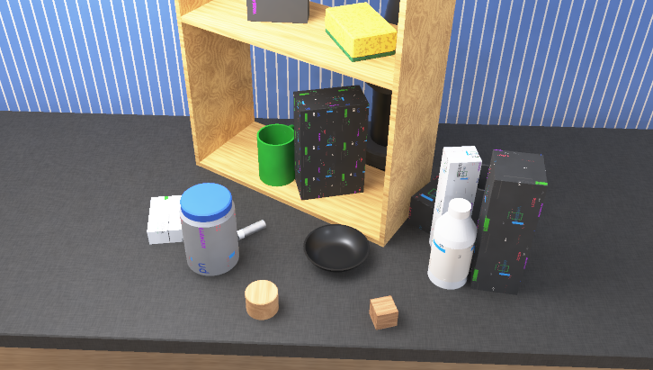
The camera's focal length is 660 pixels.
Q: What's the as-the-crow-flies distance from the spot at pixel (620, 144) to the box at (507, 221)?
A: 51.8cm
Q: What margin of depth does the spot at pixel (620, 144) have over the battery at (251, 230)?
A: 22.1cm
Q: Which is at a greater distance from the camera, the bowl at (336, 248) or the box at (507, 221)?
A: The bowl
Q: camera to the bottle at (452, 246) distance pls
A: 91.6cm
